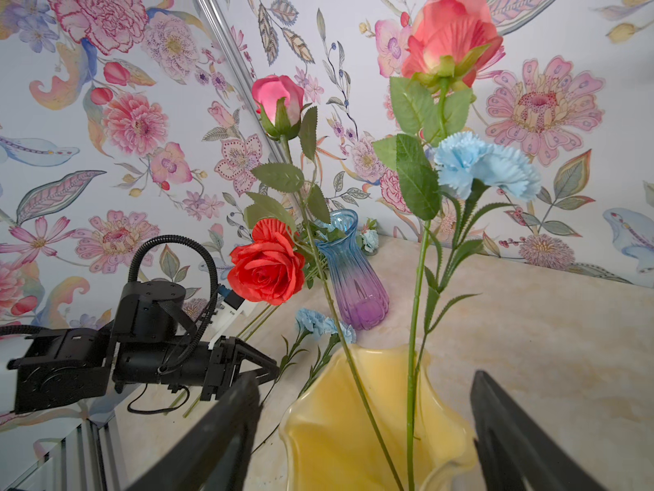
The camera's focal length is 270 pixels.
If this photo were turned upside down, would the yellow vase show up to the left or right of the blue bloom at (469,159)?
Right.
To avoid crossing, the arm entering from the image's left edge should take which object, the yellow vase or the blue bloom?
The yellow vase.
